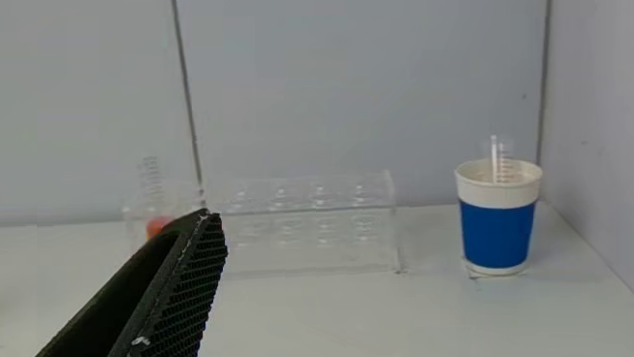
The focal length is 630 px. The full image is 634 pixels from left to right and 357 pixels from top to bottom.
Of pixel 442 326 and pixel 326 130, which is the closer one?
pixel 442 326

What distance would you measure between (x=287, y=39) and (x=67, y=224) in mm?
321

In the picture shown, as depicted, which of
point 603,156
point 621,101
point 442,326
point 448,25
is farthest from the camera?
point 448,25

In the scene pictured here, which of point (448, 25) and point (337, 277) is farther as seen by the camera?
point (448, 25)

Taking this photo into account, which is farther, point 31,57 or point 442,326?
point 31,57

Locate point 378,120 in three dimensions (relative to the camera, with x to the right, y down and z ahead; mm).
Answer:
(72, -65, 729)

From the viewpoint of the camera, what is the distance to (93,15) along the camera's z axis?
70.5 cm

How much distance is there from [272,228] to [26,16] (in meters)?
0.333

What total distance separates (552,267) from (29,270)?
0.490m

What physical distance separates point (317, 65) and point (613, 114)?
1.047 ft

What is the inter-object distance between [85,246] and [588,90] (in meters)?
0.527

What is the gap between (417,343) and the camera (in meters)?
0.453

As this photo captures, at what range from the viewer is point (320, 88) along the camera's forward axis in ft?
2.365

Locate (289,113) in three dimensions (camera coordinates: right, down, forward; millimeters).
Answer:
(-28, -70, 729)

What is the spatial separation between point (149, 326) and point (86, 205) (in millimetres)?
708

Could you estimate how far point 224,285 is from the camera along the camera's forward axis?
1.874 feet

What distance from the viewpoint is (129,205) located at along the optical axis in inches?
22.72

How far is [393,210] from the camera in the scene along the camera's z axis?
0.614 meters

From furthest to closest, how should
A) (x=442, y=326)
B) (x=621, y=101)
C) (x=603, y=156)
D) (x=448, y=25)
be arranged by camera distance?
(x=448, y=25) > (x=603, y=156) > (x=621, y=101) > (x=442, y=326)

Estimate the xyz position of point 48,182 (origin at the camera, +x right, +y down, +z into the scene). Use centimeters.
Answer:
(-29.4, 0.8, 75.8)

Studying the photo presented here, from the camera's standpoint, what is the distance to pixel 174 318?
103mm

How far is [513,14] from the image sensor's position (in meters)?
0.691

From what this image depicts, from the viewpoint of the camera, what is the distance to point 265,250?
59.3cm
